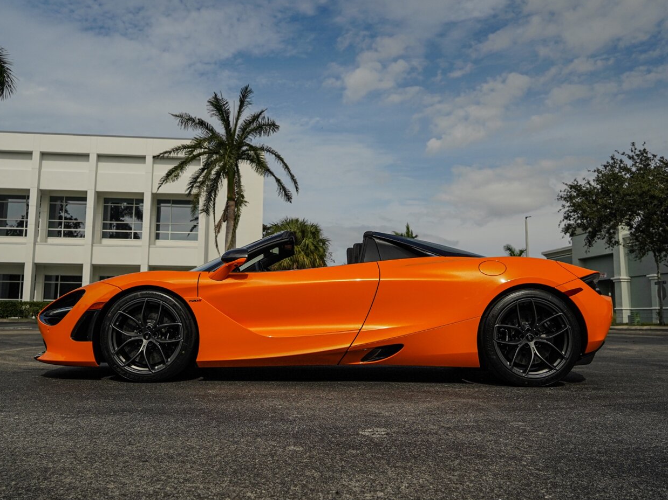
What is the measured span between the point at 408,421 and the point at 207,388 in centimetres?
167

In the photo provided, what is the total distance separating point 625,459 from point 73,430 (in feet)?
7.79

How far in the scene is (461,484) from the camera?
1976mm

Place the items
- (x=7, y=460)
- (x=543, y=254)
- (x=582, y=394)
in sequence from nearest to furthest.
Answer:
(x=7, y=460)
(x=582, y=394)
(x=543, y=254)

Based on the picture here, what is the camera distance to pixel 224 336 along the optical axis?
432cm

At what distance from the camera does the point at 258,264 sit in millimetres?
4869

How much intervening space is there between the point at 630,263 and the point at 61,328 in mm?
45079

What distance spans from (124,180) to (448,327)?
35.5 meters

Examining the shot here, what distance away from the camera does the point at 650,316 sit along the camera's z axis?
4065 cm

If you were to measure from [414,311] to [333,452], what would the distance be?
81.7 inches

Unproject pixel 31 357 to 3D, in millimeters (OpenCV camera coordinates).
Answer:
(-3354, 1194, 6546)

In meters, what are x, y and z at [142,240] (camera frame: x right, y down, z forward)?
(-11.78, -0.58, 36.36)

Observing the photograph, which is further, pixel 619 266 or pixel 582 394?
pixel 619 266

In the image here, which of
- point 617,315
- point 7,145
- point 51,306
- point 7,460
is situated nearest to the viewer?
point 7,460

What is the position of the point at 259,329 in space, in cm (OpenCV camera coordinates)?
(-54, 58, 433)

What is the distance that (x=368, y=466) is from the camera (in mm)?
2176

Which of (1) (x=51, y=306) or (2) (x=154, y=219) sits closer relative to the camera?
(1) (x=51, y=306)

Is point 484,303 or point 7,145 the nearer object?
point 484,303

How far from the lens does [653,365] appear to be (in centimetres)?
593

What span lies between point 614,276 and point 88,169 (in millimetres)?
37532

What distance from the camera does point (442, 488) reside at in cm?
194

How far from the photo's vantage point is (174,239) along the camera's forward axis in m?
37.9

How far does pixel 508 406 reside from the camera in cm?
346
